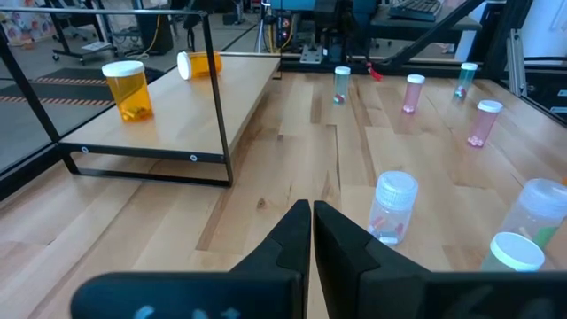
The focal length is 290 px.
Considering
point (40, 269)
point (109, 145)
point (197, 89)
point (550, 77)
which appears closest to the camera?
point (40, 269)

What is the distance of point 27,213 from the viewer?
0.27 meters

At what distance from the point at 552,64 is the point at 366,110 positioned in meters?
0.47

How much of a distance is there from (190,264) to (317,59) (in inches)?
22.17

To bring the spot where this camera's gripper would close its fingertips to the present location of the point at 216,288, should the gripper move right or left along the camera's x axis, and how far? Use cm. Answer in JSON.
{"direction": "left", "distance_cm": 1.8}

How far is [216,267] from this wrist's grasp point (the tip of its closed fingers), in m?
0.15

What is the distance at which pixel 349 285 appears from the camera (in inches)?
2.50

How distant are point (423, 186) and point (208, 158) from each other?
0.750ft

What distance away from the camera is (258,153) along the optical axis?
0.35 meters

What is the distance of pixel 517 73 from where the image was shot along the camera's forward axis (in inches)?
22.23

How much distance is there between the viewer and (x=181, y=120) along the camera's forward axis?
1.191 feet

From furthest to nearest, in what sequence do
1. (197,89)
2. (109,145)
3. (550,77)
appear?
(550,77)
(197,89)
(109,145)

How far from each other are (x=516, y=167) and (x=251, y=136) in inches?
12.55

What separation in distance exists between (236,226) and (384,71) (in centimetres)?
54.1

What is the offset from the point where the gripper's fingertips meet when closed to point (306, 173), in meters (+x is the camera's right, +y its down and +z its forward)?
(0.012, -0.007, 0.208)

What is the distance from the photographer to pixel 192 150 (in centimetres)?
30.5

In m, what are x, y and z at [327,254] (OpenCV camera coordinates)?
(0.011, 0.026, 0.079)

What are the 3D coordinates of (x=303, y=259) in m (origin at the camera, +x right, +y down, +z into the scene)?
(0.004, 0.021, 0.063)

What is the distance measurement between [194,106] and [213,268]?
237 millimetres

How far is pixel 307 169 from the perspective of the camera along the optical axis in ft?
1.05

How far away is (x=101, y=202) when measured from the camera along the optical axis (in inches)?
11.16

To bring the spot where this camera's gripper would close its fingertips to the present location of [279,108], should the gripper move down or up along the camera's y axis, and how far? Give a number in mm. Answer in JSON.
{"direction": "up", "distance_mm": 101}

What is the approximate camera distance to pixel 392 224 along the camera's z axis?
24.5cm

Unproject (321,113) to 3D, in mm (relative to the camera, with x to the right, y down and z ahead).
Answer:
(52, -71, 423)

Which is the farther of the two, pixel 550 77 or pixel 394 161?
pixel 550 77

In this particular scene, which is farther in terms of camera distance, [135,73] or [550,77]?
[550,77]

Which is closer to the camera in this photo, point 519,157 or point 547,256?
point 547,256
